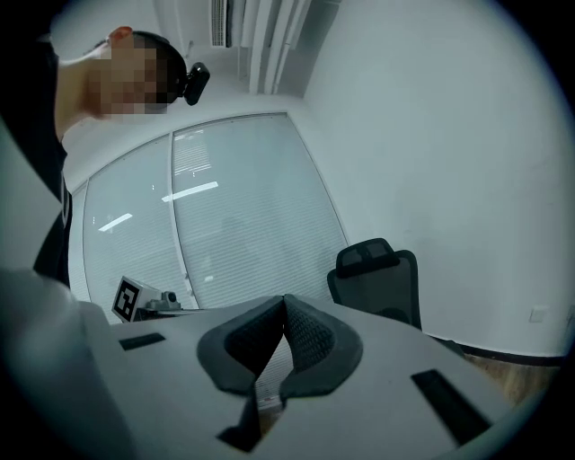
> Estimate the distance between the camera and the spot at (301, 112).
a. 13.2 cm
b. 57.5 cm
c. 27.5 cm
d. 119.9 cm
d
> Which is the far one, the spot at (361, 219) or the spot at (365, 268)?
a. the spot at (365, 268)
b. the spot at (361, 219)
b
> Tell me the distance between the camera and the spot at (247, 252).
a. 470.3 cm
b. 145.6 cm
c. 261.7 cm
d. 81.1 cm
d
